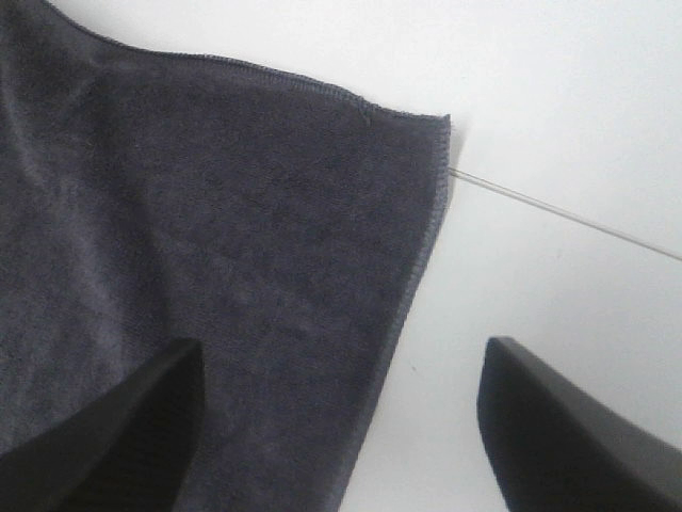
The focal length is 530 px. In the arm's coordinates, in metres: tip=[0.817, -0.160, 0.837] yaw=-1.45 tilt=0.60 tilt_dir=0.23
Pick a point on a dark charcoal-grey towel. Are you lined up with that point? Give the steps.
Dark charcoal-grey towel: pixel (232, 205)
Where the gripper would land if lowered vertically: (353, 370)
Gap right in the image ≈ -0.056 m
Gap up in the image ≈ 0.074 m
Image right, in the arm's axes = (cos(yaw), sin(yaw)) = (cos(-1.45), sin(-1.45)) = (0.121, -0.993)
Image up, in the arm's axes = (-sin(yaw), cos(yaw)) = (0.993, 0.121)
Move = gap right · image right + gap up · image up = -0.056 · (0.121, -0.993) + 0.074 · (0.993, 0.121) = (0.067, 0.065) m
Goal = tip + move = (0.817, -0.160) + (0.067, 0.065) = (0.884, -0.095) m
Length of the move = √(0.067² + 0.065²) = 0.093 m
Lined up (within 0.02 m)? 0.093 ≥ 0.02, so no
